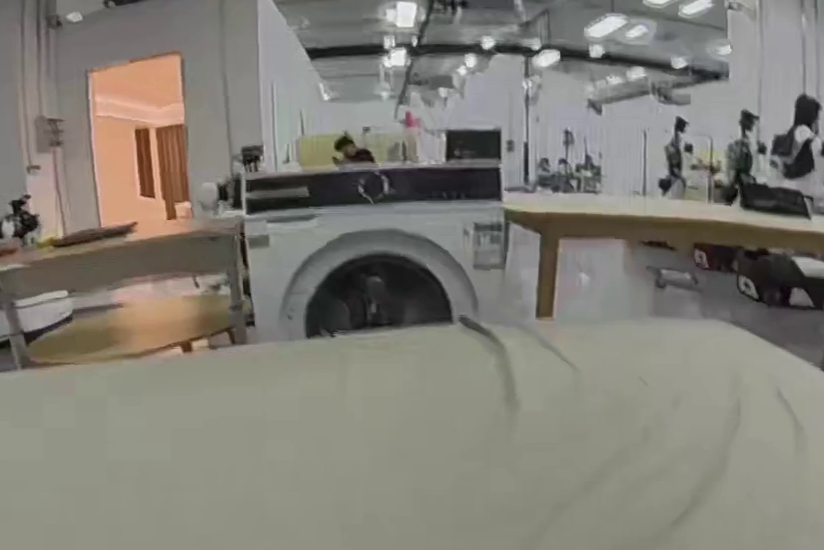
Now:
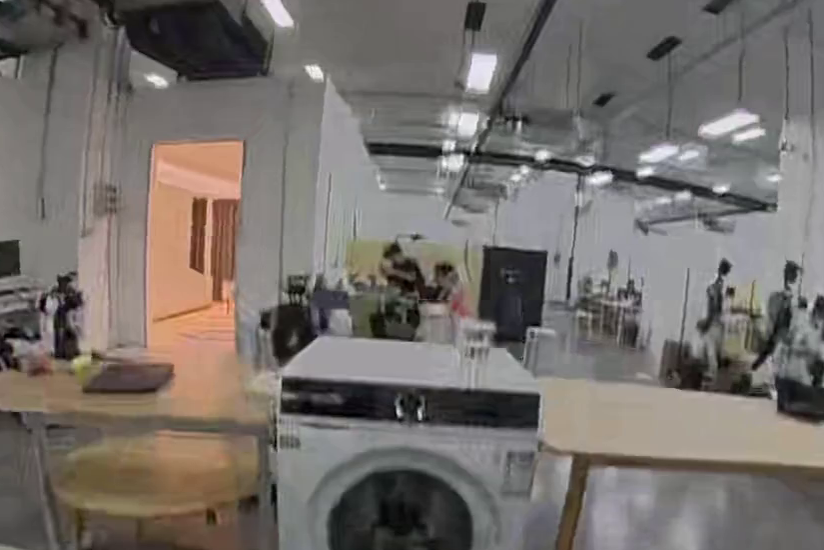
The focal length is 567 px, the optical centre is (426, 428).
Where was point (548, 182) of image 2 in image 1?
[495, 70]
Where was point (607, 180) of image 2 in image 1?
[555, 60]
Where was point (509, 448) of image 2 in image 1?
[476, 221]
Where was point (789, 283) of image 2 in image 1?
[746, 131]
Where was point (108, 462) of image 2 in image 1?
[80, 331]
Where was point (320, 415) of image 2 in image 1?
[286, 208]
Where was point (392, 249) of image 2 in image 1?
[342, 142]
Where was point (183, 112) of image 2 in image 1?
[115, 35]
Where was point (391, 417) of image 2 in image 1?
[356, 201]
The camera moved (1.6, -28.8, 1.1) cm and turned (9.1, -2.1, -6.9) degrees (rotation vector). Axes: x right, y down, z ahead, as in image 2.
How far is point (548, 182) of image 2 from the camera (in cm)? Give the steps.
In image 1: (495, 70)
Lens distortion: too large to triangulate
Depth ≈ 761.5 cm
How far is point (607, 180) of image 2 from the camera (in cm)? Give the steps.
In image 1: (555, 60)
Lens distortion: too large to triangulate
Depth ≈ 755.4 cm
